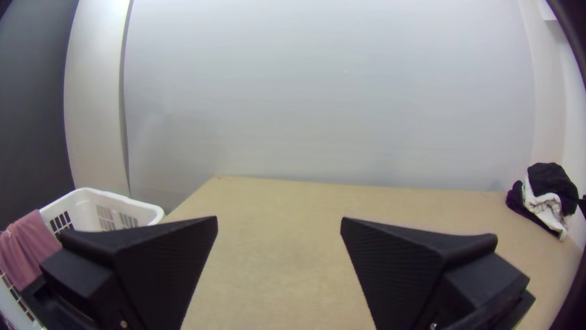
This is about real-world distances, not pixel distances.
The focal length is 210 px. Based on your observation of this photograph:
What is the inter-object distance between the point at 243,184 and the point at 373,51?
1.585ft

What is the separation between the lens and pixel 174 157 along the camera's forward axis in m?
0.618

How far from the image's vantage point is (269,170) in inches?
23.46

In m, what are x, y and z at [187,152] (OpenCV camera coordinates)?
(-0.280, -0.051, 0.606)

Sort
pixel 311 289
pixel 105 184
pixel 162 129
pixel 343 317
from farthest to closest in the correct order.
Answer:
1. pixel 105 184
2. pixel 162 129
3. pixel 311 289
4. pixel 343 317

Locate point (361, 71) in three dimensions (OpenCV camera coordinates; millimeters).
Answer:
(221, -261, 488)

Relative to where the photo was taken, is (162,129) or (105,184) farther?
(105,184)

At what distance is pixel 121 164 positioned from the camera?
2.179 feet

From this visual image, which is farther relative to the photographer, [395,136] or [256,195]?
[395,136]

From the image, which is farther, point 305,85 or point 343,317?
point 305,85

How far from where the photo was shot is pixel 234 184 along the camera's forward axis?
444mm

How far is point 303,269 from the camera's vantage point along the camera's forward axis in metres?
0.229

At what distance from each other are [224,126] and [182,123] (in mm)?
139

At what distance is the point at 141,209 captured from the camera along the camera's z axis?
396 millimetres

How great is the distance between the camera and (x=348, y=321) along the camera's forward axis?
0.155 metres

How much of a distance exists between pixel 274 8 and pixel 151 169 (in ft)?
2.123

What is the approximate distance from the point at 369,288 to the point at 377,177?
560mm

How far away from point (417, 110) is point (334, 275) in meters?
0.535

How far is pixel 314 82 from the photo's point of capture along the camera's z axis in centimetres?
51.2

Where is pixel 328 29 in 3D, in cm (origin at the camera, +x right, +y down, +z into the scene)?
(13.4, -37.0, 45.8)

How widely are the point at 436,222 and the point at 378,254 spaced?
34.9 centimetres

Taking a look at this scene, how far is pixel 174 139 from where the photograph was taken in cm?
59.7

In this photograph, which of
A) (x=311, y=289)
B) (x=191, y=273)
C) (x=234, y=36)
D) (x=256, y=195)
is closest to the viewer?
(x=191, y=273)
